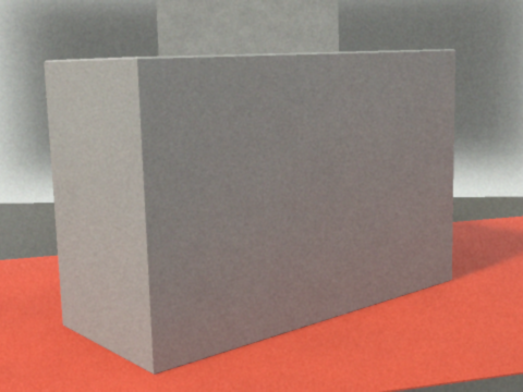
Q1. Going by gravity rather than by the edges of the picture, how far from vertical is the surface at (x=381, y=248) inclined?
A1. 0°

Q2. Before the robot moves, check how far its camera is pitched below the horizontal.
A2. 10°

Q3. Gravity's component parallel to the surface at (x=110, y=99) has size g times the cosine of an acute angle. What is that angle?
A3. 0°

